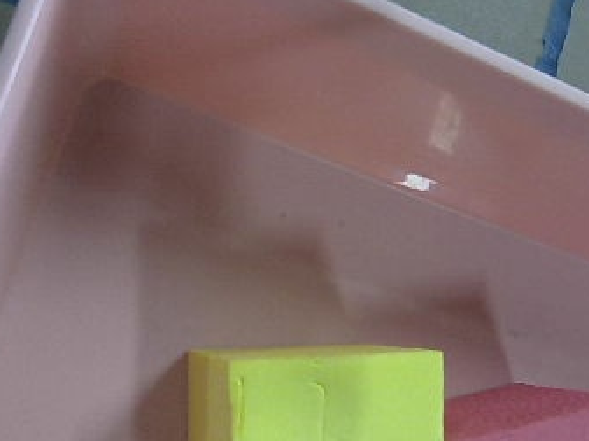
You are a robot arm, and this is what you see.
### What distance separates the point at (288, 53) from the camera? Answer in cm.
Its depth is about 21.5 centimetres.

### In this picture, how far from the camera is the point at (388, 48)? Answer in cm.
Approximately 19.7 centimetres.

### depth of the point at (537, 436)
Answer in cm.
Approximately 22.8 centimetres.

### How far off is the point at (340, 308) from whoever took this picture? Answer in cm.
It's 28.0 centimetres away.

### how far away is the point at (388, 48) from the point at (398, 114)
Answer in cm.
About 3.7 centimetres, straight-line.

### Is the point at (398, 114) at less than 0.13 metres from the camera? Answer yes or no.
No

